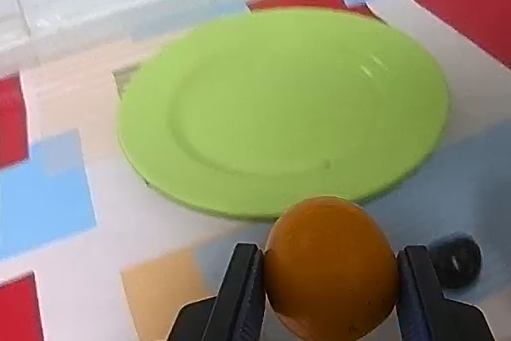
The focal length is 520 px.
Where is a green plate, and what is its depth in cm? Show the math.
Pixel: (252, 115)
Edges: (121, 143), (443, 76)
Size in pixels = √((443 - 121)² + (143 - 76)²) = 329 px
Physical size ≈ 21.4 cm
Depth = focal length × physical size / size in pixels = 520 × 21.4 / 329 = 33.8 cm
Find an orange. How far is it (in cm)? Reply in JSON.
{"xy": [328, 257], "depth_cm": 10.9}
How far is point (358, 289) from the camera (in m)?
0.107
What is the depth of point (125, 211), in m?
0.286
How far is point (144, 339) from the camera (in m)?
0.223
